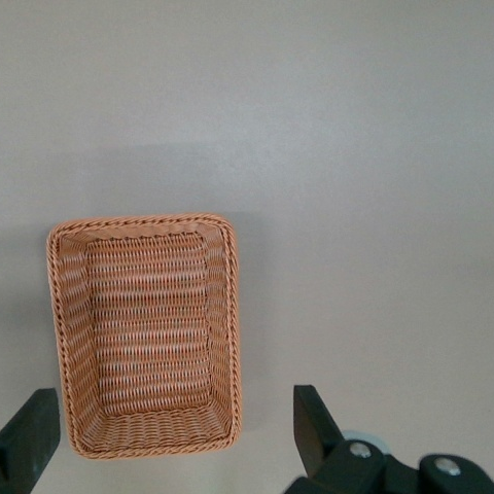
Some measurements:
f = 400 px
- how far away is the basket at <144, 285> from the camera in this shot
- ~57.5 centimeters
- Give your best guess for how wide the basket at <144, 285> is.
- ~24.1 centimeters
